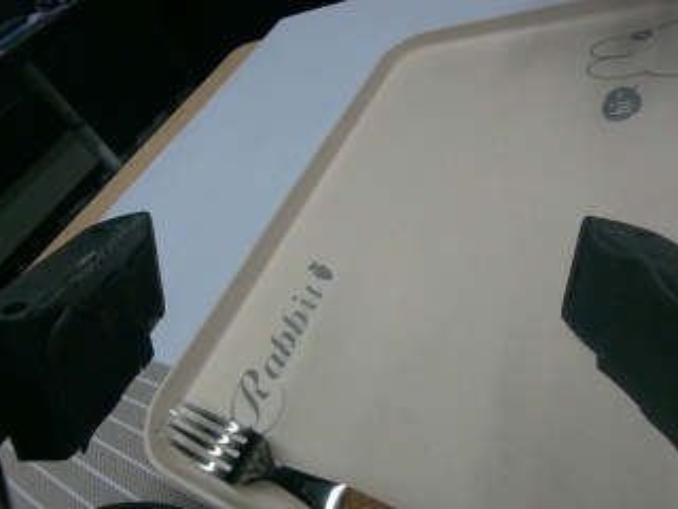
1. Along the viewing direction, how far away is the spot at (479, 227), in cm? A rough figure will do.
It's 24 centimetres away.
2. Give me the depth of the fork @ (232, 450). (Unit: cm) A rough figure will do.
Approximately 21 centimetres.
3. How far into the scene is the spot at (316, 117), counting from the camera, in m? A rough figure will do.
0.40 metres, roughly.
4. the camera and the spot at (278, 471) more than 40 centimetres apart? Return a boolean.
false
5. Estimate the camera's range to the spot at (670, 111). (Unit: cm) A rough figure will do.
About 24 centimetres from the camera.
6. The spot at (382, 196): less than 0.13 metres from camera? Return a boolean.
false
